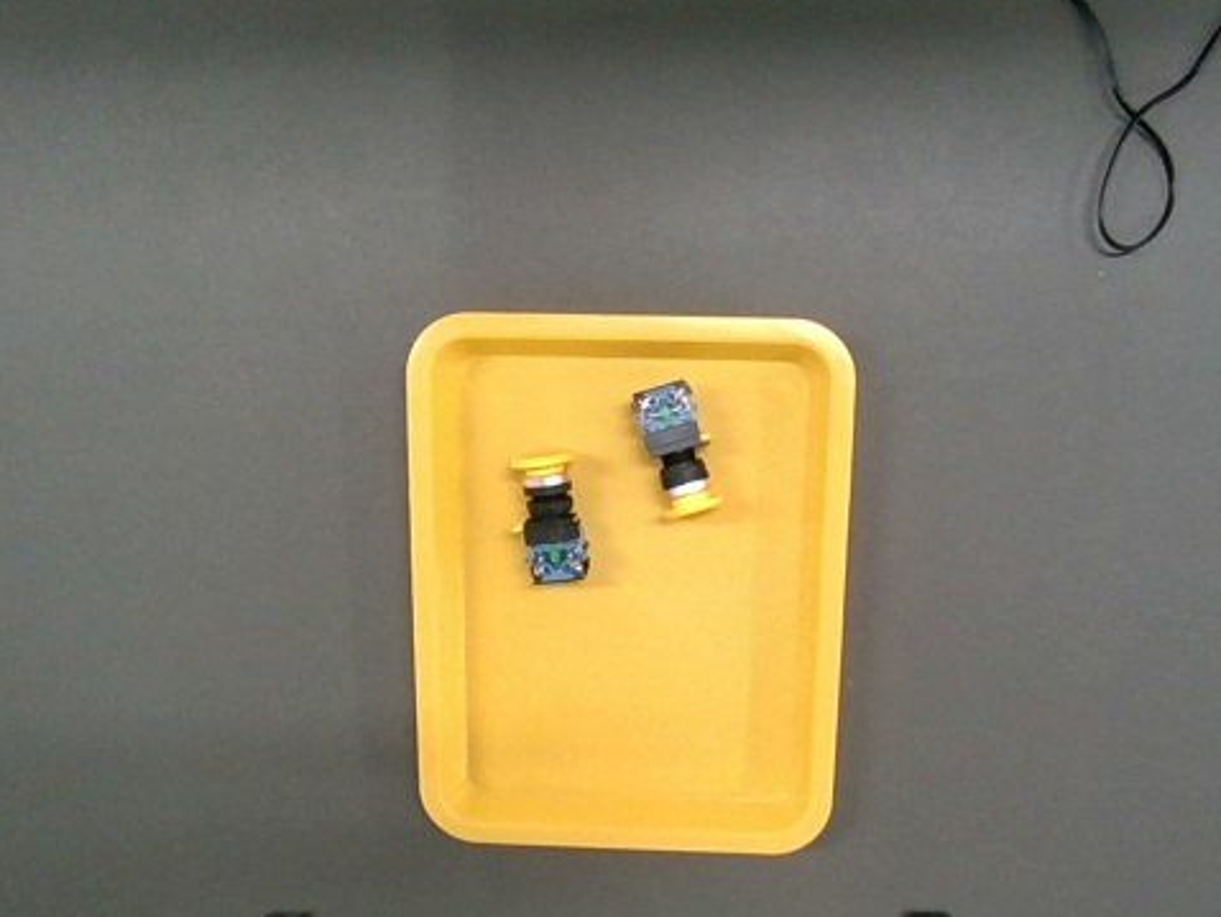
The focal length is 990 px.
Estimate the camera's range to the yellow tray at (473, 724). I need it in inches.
26.0 in
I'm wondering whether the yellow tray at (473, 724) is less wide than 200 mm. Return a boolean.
False
